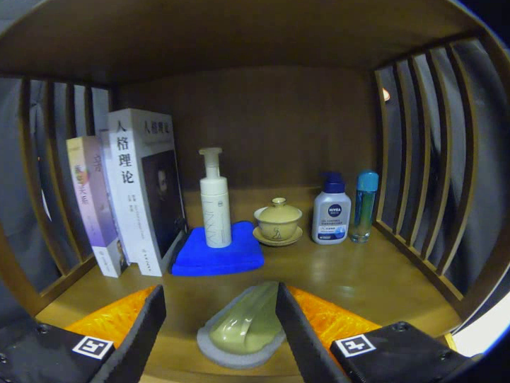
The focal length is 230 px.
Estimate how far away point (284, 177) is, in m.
0.42
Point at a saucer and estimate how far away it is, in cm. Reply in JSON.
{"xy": [257, 233], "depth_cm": 39.0}
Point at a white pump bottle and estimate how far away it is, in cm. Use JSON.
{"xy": [213, 183], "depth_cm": 33.6}
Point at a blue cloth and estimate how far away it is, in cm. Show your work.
Position in the image: (201, 261)
Edges: (177, 255), (259, 244)
Span in the image = sqrt((259 - 177)^2 + (255 - 244)^2) = 83 px
Real span ≈ 12.3 cm
Distance from the camera = focal length * real span / span in the image = 230 * 12.3 / 83 = 34.1 cm
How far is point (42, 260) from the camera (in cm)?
60.7
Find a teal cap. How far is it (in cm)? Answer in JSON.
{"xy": [368, 180], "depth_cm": 31.0}
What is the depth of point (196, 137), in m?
0.42
